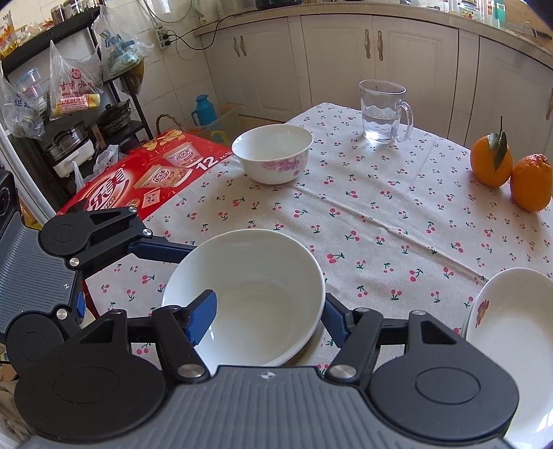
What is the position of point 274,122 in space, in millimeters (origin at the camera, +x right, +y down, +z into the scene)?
(41, -745, 1555)

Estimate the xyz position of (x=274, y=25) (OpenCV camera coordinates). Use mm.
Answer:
(33, -1118, 1017)

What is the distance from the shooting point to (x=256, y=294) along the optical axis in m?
0.166

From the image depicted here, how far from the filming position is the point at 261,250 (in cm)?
16.7

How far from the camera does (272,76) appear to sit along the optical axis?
130.3 centimetres

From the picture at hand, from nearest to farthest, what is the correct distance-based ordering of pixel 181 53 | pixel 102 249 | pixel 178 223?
pixel 102 249
pixel 178 223
pixel 181 53

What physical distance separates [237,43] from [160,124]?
734 mm

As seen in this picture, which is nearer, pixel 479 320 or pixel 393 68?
pixel 479 320

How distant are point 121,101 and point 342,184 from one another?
5.041ft

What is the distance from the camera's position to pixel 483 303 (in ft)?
0.521

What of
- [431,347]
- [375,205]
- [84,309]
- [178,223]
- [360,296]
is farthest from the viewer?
[178,223]

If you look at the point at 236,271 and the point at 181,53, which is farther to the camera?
the point at 181,53

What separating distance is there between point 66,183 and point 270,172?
3.884 feet

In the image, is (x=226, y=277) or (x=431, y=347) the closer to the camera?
(x=431, y=347)

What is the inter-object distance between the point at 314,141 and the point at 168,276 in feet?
1.042

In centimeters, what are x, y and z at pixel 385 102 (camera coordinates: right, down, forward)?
(18.2, -21.0, 33.0)

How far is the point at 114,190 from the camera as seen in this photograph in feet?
1.624

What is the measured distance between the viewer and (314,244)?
0.901 ft

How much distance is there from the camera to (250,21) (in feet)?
3.439

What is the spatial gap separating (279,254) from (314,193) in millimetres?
186

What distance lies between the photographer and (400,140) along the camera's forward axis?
0.384 metres

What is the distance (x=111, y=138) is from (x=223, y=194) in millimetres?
1198

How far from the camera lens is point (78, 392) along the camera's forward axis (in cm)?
3.9
